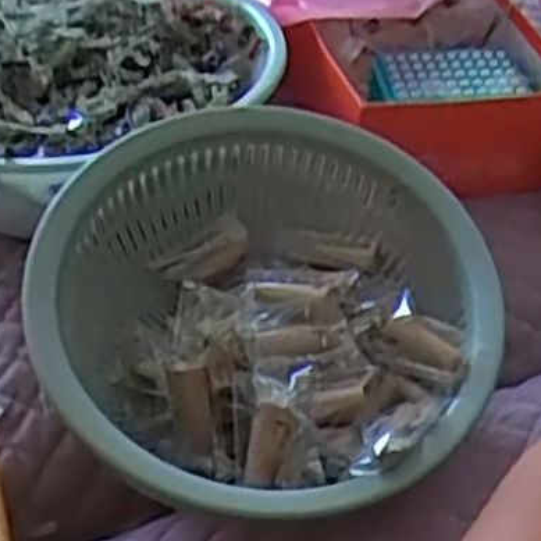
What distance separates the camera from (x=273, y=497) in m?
0.569

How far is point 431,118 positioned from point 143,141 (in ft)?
0.778

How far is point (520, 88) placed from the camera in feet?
2.756

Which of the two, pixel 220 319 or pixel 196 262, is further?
pixel 196 262

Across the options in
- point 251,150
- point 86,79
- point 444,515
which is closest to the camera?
point 444,515

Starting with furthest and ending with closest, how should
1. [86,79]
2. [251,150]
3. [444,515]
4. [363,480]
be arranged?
[86,79]
[251,150]
[444,515]
[363,480]

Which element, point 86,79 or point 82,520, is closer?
point 82,520

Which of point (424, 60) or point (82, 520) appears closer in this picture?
point (82, 520)

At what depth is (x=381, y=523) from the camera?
0.618 metres

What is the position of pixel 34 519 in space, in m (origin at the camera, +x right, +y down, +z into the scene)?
(-0.146, 0.155, 0.658)

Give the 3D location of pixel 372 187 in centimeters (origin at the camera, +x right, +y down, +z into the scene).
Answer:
(6.9, -5.7, 70.7)

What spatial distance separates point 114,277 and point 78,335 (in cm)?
4.7

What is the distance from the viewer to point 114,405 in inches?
26.33

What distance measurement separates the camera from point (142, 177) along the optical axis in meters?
0.686

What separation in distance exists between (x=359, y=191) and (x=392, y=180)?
2.6 cm

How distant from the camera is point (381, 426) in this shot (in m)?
0.599

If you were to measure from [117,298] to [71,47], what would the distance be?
0.241 meters

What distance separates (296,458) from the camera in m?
0.591

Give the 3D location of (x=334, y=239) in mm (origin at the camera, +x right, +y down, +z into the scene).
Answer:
(45, -21, 730)

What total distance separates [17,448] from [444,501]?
27.1cm

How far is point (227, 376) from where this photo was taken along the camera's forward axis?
64.0 centimetres

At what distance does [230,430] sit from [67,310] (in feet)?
0.412

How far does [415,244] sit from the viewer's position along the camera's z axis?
70.4cm
